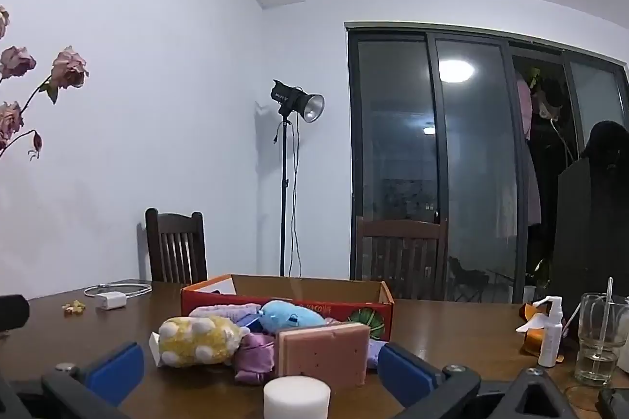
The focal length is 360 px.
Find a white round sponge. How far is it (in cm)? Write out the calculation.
Position in the image: (296, 403)
Opposite edges: (263, 404), (329, 404)
Span in the image = 329 − 263 = 66 px
Real span ≈ 5.7 cm
Depth = focal length × real span ÷ span in the image = 360 × 5.7 ÷ 66 = 31.1 cm
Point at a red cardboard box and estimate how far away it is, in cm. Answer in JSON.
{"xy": [376, 306], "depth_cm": 48.1}
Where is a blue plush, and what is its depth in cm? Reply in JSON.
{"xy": [290, 315], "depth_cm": 42.7}
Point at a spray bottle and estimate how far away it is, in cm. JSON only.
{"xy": [550, 331], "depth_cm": 36.3}
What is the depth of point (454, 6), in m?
1.771
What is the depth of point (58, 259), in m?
0.847
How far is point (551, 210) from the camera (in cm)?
243.7
